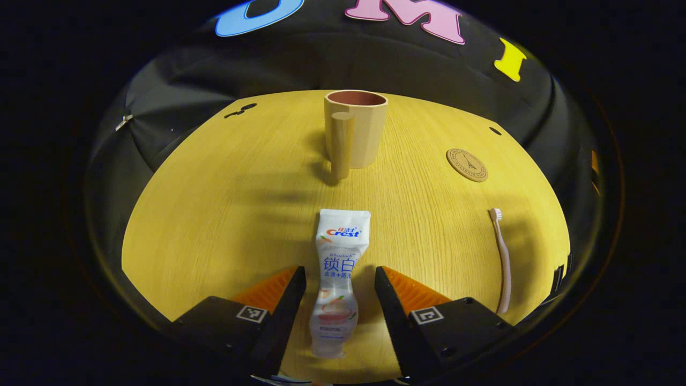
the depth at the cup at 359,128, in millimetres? 178
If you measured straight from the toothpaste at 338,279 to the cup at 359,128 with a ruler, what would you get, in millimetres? 172
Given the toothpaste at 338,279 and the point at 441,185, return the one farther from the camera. point at 441,185
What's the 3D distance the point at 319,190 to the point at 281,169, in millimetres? 74
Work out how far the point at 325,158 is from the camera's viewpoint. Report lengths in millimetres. 247
